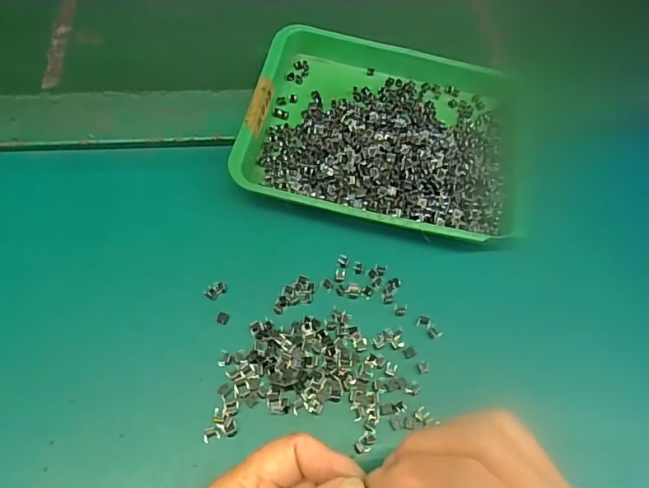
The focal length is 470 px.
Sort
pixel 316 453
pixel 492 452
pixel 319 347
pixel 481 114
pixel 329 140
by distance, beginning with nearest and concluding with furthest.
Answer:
pixel 492 452
pixel 316 453
pixel 319 347
pixel 329 140
pixel 481 114

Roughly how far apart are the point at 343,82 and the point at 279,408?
0.879 ft

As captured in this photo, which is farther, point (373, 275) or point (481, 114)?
point (481, 114)

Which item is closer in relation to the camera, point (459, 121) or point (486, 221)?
point (486, 221)

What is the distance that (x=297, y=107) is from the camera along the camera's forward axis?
38.4cm

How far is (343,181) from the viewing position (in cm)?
34.0

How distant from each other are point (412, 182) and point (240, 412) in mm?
190

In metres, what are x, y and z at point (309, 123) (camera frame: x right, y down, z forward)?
(-0.012, -0.096, 0.374)

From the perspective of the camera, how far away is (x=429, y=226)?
0.323 meters

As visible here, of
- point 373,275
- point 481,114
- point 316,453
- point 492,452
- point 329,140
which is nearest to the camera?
point 492,452

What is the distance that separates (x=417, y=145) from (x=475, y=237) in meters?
0.083

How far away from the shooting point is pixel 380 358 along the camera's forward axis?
0.293 metres

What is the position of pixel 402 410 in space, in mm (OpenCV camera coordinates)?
(46, 99, 278)

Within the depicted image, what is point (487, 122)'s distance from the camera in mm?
392

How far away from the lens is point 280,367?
0.285 meters

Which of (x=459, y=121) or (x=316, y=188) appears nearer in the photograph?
(x=316, y=188)

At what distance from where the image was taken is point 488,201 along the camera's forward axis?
351 mm

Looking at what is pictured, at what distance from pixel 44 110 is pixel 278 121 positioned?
183 millimetres

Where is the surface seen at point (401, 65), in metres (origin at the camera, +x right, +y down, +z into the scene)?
(0.066, -0.154, 0.405)

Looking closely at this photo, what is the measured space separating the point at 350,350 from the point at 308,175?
0.434 feet

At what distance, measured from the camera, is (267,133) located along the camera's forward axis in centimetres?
37.0

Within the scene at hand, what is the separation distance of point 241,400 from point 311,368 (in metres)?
0.045

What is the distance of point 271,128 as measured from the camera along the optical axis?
37.2cm
